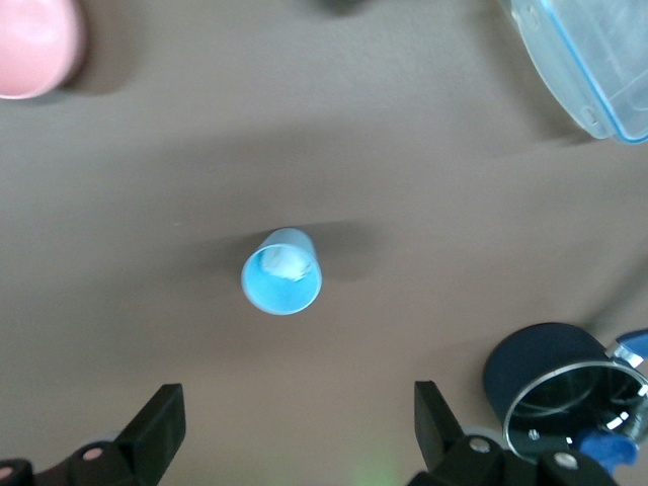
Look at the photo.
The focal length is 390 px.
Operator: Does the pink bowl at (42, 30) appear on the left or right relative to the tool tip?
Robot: left
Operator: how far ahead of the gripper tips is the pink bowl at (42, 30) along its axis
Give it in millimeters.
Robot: about 242 mm
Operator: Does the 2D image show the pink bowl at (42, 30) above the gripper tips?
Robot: yes
